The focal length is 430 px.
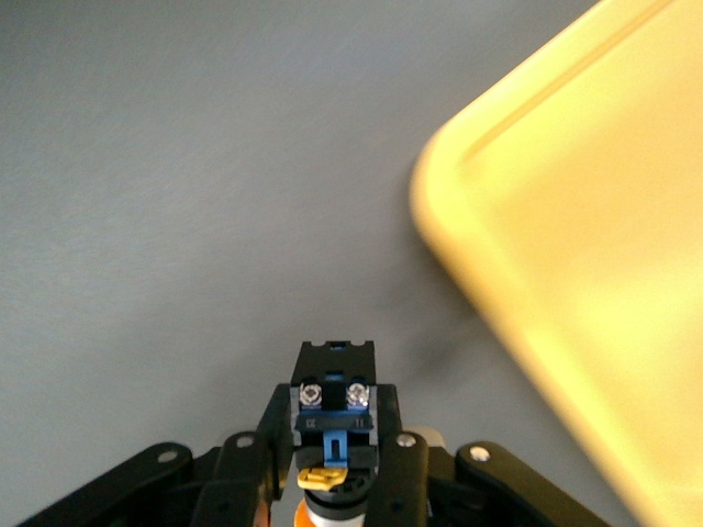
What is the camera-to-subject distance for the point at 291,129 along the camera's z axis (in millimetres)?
214

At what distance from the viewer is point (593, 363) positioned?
25.3 centimetres

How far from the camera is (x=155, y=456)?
0.108m

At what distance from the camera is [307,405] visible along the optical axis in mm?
132

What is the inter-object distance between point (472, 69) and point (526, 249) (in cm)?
9.7

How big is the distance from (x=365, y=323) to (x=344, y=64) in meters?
0.138

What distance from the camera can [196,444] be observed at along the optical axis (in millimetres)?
272

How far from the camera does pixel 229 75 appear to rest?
0.676 ft

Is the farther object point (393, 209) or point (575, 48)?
point (393, 209)

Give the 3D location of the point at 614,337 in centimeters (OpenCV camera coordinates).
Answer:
(15.3, 4.3, 24.8)

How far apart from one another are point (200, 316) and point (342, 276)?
0.086 meters

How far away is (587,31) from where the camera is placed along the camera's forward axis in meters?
0.181

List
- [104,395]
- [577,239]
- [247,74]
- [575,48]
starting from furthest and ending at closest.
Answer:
1. [104,395]
2. [577,239]
3. [247,74]
4. [575,48]

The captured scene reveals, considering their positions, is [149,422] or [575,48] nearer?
[575,48]

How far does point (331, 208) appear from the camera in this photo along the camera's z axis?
0.226 meters

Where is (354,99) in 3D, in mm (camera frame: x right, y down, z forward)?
(0, -82, 210)

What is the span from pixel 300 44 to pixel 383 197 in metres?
0.084

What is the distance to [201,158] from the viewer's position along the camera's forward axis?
8.57 inches

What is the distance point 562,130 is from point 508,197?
42 millimetres

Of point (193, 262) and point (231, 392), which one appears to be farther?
point (231, 392)

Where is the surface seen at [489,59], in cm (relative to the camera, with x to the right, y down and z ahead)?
(6.6, -10.0, 20.5)

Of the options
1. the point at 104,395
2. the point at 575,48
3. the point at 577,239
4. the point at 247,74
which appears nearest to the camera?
the point at 575,48

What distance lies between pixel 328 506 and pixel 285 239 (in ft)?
0.435
